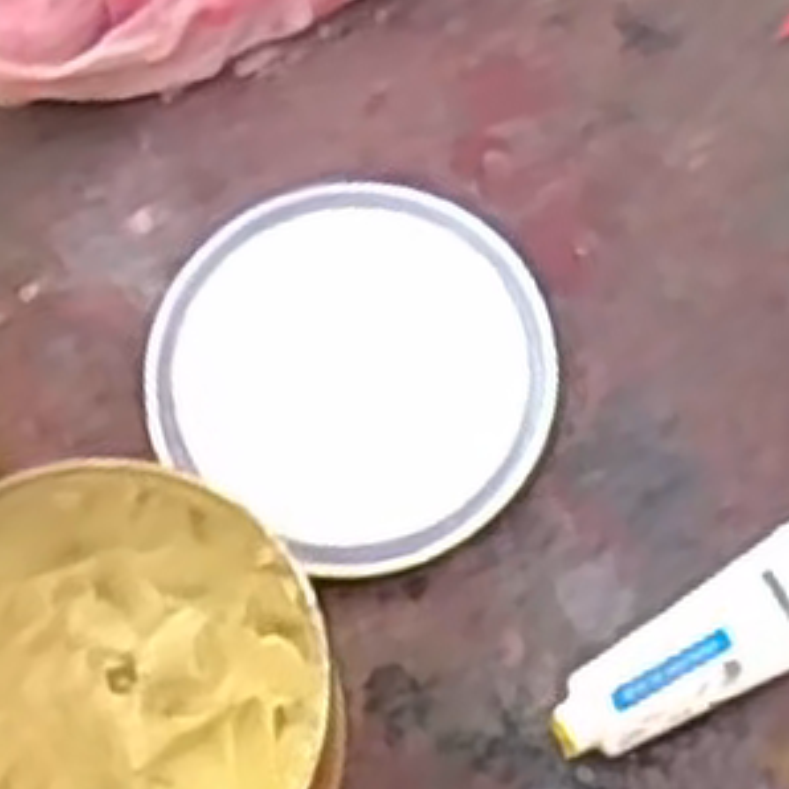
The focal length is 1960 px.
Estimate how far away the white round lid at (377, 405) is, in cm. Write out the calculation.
Endpoints: (142, 378), (561, 378)
True size ≈ 12.9 cm
Size in the image = 561 − 142 = 419 px
Distance from the camera = focal length × true size ÷ size in the image = 1960 × 12.9 ÷ 419 = 60.3 cm
